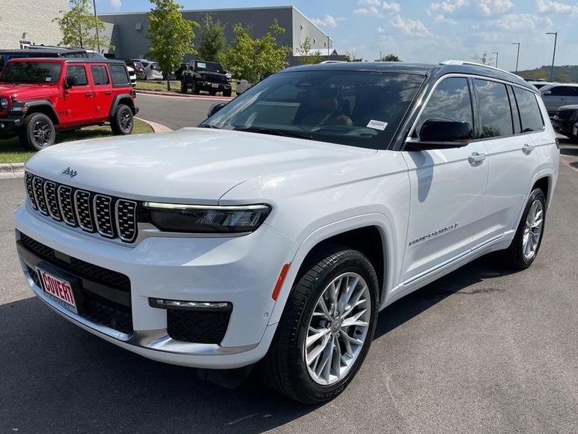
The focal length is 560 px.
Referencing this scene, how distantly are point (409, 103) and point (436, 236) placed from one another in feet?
2.90

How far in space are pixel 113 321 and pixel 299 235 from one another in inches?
39.0

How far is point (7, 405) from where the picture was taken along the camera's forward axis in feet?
9.77

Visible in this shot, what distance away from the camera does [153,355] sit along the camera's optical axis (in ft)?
8.40

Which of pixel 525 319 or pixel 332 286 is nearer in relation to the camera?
pixel 332 286

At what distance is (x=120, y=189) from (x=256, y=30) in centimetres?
7907

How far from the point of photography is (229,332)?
251 centimetres

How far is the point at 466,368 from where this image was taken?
354 cm

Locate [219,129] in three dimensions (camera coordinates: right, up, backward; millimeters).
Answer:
(-493, 624, -4032)

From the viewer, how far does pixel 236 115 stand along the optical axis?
4.25m

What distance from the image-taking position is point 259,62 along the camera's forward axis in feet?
134

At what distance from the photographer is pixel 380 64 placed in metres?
4.15

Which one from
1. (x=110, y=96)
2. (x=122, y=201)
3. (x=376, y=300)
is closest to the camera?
(x=122, y=201)

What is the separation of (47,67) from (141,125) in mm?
4152

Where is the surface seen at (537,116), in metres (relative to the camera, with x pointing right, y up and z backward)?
(2.43, 0.98, -5.46)

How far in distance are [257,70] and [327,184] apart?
3982 cm

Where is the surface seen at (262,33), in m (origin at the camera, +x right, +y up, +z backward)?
(-3.60, 24.95, -77.19)

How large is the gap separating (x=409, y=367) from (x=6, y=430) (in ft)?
7.52

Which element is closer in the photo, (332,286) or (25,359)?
(332,286)

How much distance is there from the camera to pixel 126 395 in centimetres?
310

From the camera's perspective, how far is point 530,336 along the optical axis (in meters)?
4.02

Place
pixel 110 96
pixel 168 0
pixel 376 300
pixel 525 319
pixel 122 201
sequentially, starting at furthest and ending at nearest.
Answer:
pixel 168 0 > pixel 110 96 > pixel 525 319 > pixel 376 300 > pixel 122 201

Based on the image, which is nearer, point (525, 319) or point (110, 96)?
point (525, 319)
